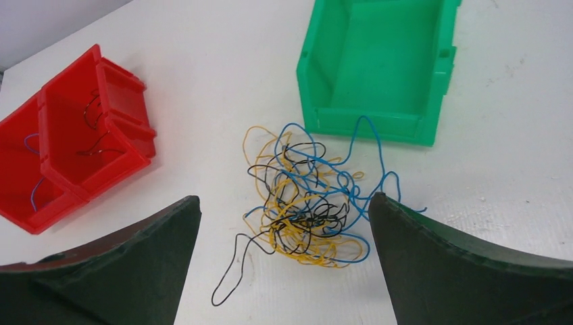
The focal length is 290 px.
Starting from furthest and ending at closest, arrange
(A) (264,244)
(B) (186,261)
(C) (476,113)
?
(A) (264,244)
(C) (476,113)
(B) (186,261)

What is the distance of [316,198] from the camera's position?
30.8 centimetres

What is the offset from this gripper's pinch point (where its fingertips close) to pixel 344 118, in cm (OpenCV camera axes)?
(5.5, -6.1, 12.4)

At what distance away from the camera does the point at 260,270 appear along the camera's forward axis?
31.4 cm

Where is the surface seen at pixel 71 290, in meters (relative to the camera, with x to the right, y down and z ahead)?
(-0.045, 0.026, 0.060)

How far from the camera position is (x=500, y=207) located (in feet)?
0.799

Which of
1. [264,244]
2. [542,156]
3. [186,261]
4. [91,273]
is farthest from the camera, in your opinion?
[264,244]

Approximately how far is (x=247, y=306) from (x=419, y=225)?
0.265m

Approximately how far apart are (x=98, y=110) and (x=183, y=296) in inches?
13.24

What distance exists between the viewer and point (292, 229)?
29.7cm

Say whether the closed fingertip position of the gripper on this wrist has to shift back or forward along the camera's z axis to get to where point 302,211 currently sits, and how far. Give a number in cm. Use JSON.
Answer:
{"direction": "forward", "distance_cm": 16.0}

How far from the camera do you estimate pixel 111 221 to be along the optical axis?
42.1cm

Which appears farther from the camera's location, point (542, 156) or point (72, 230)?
point (72, 230)

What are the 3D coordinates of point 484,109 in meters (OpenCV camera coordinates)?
(0.181, -0.051, 0.266)

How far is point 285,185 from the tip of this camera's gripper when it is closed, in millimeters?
177

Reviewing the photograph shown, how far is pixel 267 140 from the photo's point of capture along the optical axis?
34.9 cm

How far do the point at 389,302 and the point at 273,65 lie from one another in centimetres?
29.6

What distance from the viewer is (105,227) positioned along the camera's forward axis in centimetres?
42.2

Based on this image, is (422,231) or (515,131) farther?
(515,131)

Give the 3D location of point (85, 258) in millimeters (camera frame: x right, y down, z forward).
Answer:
(-50, 23, 72)

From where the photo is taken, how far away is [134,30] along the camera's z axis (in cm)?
51.1

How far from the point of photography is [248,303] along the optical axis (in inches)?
12.25

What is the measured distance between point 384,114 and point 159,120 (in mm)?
324

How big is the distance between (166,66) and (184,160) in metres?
0.167

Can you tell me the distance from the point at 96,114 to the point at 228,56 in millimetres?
251

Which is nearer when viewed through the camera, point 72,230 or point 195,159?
point 195,159

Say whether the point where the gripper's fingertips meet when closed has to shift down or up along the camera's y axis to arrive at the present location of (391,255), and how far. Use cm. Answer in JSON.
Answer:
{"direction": "down", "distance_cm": 1.9}
